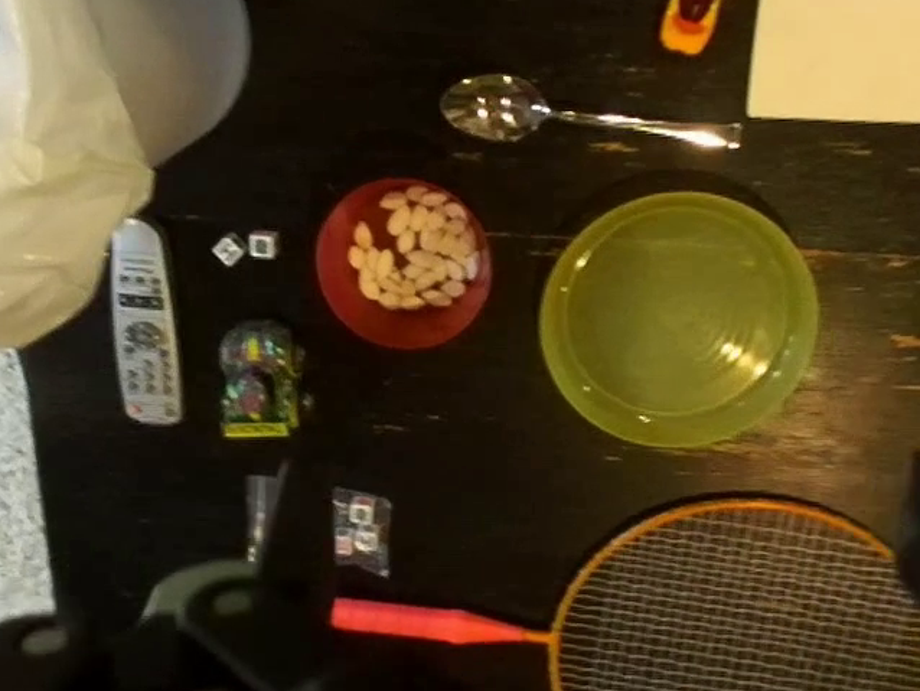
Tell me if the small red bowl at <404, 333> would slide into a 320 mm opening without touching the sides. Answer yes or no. Yes
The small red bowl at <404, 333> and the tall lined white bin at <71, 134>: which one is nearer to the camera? Closer: the tall lined white bin
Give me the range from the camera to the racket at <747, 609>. Roughly 832 mm from the viewpoint.
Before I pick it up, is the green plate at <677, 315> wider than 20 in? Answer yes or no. No
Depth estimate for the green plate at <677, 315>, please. Depth: 748 mm.
